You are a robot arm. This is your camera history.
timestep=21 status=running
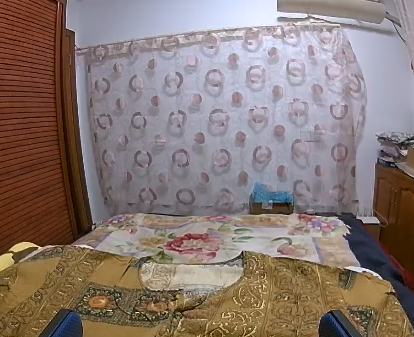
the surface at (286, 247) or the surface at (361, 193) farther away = surface at (361, 193)
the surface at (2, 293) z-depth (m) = 0.34
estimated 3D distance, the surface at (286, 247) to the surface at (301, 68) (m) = 1.46
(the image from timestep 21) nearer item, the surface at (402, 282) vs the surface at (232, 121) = surface at (402, 282)
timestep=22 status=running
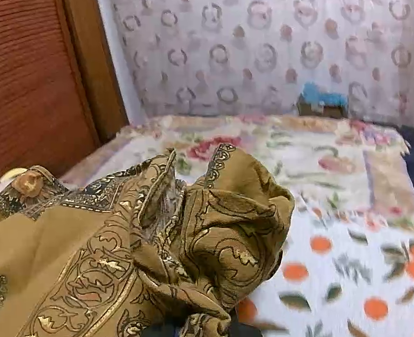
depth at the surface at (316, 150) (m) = 1.09
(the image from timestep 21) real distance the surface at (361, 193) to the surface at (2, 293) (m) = 2.30
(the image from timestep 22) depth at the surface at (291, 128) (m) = 1.29
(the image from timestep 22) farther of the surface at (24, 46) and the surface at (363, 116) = surface at (363, 116)
